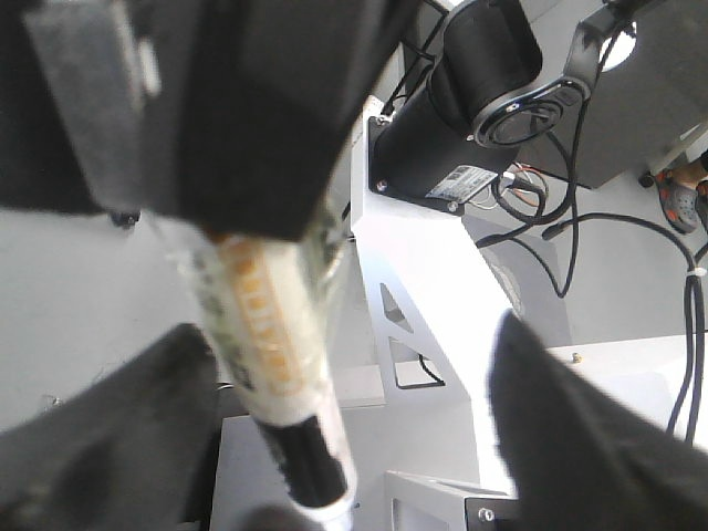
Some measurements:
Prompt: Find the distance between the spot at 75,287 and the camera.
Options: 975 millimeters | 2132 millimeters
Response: 975 millimeters

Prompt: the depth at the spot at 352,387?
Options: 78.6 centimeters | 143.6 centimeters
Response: 78.6 centimeters

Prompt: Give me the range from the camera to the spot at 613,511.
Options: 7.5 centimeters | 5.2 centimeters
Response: 7.5 centimeters

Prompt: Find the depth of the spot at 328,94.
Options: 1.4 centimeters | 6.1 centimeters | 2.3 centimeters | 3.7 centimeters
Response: 6.1 centimeters

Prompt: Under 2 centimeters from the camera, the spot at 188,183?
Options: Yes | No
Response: No

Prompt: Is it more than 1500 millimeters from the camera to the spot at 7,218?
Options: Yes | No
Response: No

